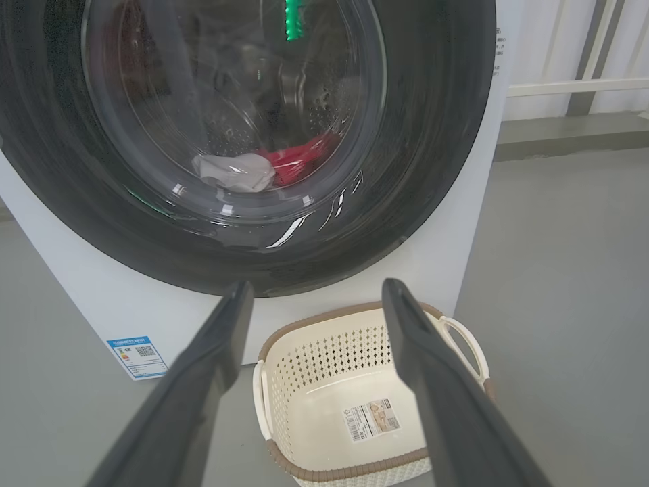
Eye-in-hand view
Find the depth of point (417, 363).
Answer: Point (417, 363) sits about 7.7 centimeters away.
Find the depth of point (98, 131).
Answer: Point (98, 131) sits about 36.3 centimeters away.
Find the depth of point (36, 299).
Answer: Point (36, 299) sits about 82.9 centimeters away.
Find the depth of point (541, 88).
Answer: Point (541, 88) sits about 139.5 centimeters away.
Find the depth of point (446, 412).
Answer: Point (446, 412) sits about 6.6 centimeters away.
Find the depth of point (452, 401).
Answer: Point (452, 401) sits about 6.6 centimeters away.
